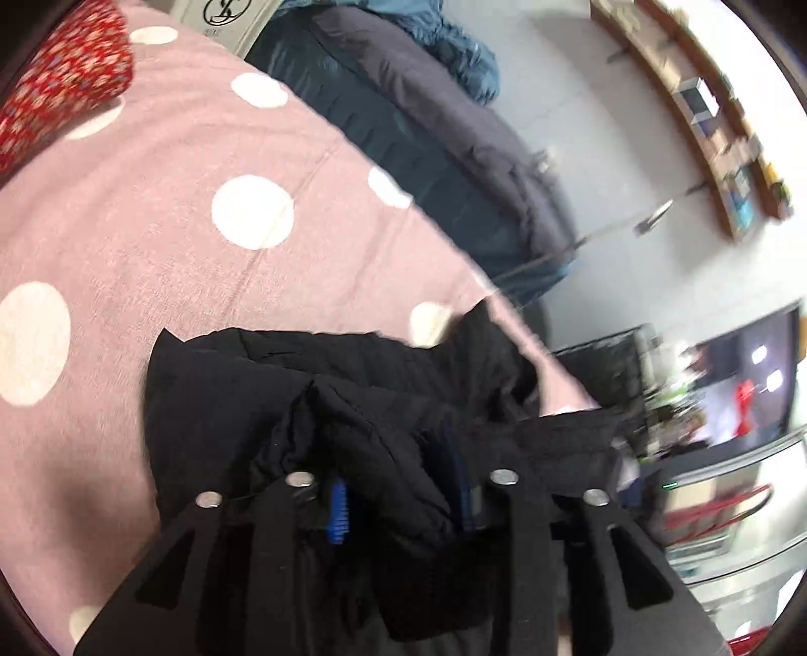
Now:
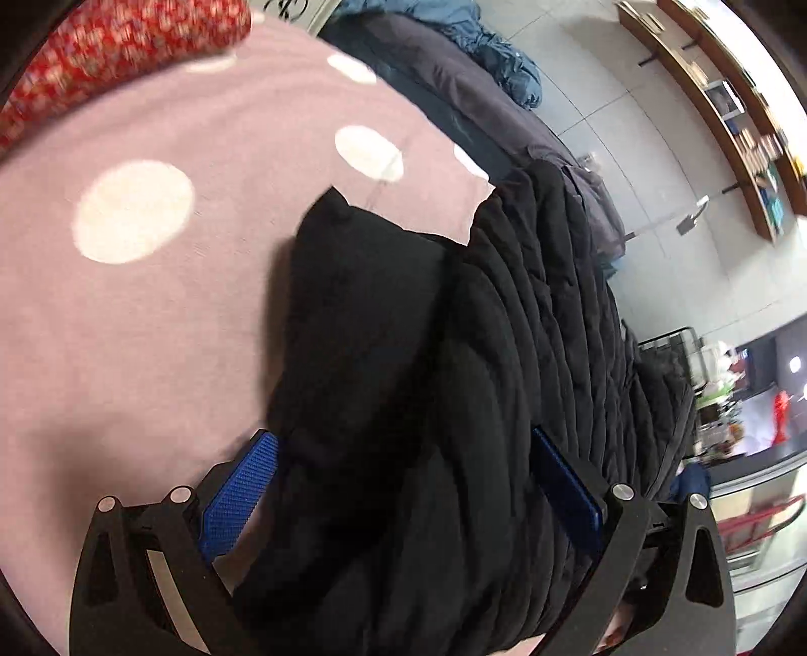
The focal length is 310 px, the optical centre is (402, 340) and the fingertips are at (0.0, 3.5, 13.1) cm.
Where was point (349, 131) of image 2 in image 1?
[231, 188]
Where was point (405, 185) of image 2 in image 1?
[290, 247]
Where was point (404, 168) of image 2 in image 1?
[294, 221]
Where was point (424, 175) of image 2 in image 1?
[319, 224]
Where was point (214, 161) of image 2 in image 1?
[81, 273]
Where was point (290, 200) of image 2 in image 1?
[154, 308]
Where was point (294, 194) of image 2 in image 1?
[158, 299]
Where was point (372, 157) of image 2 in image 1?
[255, 219]
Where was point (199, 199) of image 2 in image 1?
[73, 324]
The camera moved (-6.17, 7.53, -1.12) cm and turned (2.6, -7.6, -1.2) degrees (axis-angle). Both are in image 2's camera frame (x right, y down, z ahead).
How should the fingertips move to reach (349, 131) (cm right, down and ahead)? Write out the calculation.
In image 1: (231, 188)
Lens distortion: too large to triangulate
Depth by eye ≈ 24.2 cm
Right of the camera ≈ -5.0 cm
Down from the camera ≈ -19.8 cm
From the fingertips = (right, down, depth) - fingertips = (-5.0, -19.8, 24.2) - (0.0, 3.5, 13.1) = (-5.0, -23.3, 11.1) cm
Between the fingers? no
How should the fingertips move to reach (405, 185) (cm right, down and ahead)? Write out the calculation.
In image 1: (290, 247)
Lens distortion: too large to triangulate
Depth by eye ≈ 25.8 cm
Right of the camera ≈ 0.3 cm
Down from the camera ≈ -14.1 cm
From the fingertips = (right, down, depth) - fingertips = (0.3, -14.1, 25.8) - (0.0, 3.5, 13.1) = (0.3, -17.6, 12.7) cm
Between the fingers? no
